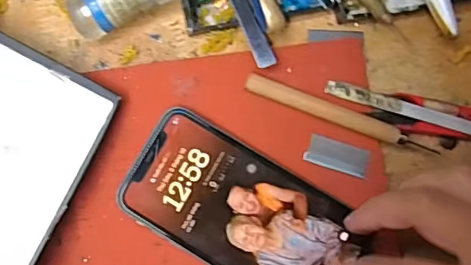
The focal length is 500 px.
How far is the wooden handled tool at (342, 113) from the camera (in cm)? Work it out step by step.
Opposite edges: (245, 81), (441, 153)
Physical size across the line of sight ≈ 13.3 cm
Size in the image = √((441 − 245)² + (153 − 81)²) = 209 px
Depth = focal length × physical size ÷ size in the image = 500 × 13.3 ÷ 209 = 31.8 cm
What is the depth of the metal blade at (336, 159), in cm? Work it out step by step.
Opposite edges: (307, 147), (368, 166)
Physical size across the line of sight ≈ 4.1 cm
Size in the image = √((368 − 307)² + (166 − 147)²) = 64 px
Depth = focal length × physical size ÷ size in the image = 500 × 4.1 ÷ 64 = 32.0 cm
